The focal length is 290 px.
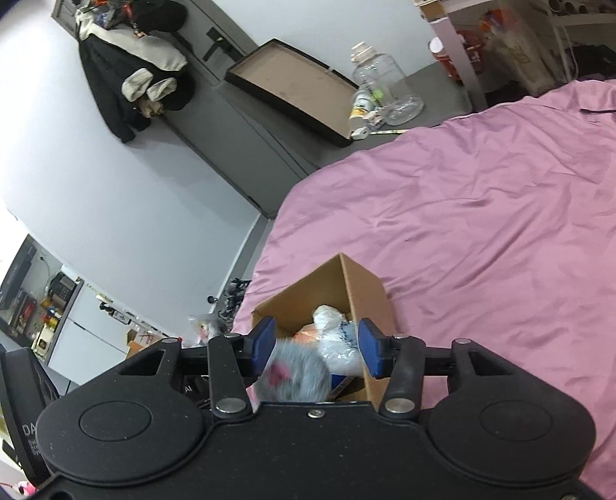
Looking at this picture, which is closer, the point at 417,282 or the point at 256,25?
the point at 417,282

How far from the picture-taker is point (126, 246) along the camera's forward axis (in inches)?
46.22

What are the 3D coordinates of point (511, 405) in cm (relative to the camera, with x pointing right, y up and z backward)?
(4.5, -3.5, -4.8)

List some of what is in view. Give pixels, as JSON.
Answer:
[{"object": "plush", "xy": [297, 375]}]

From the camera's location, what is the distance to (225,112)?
1210mm

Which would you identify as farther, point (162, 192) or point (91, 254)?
point (162, 192)

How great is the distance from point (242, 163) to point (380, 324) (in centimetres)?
142.2

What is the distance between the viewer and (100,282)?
106.2 centimetres

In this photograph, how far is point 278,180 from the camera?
1.533m

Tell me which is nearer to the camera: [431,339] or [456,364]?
[456,364]

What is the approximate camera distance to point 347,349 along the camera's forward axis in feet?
0.927

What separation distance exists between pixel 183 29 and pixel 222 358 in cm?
134.4

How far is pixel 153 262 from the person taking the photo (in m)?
1.270

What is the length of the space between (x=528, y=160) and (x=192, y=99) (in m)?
1.407

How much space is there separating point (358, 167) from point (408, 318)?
1.162 ft

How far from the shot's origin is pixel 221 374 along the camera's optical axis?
68 millimetres

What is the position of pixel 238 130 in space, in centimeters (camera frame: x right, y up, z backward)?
(-38.4, 60.9, -129.3)

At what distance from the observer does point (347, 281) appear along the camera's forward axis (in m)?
0.273
